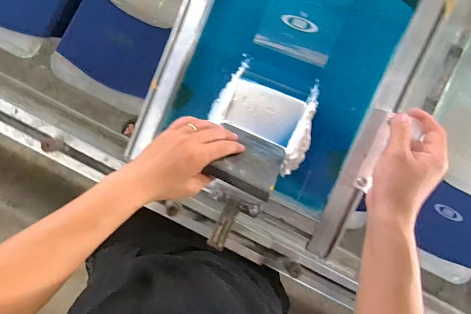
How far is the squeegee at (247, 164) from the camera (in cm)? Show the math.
Opposite edges: (204, 168), (269, 197)
Physical size ≈ 10.4 cm
Apparent size = √((269 - 204)² + (197 - 168)²) = 71 px
Focal length ≈ 310 px
Distance = focal length × physical size / apparent size = 310 × 10.4 / 71 = 45.4 cm
